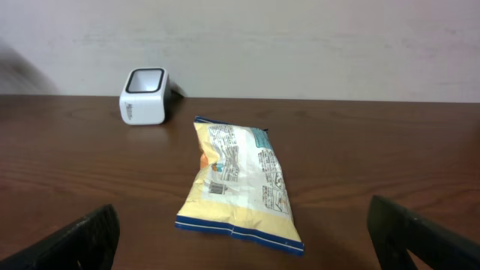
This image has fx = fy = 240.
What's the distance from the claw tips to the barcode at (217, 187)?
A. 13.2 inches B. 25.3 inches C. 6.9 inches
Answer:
C. 6.9 inches
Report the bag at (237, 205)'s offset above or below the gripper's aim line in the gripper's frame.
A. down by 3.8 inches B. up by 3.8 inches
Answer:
A. down by 3.8 inches
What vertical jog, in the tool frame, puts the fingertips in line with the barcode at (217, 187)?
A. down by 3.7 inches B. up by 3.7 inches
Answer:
A. down by 3.7 inches
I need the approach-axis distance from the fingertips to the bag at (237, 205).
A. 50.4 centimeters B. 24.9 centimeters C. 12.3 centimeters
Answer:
C. 12.3 centimeters
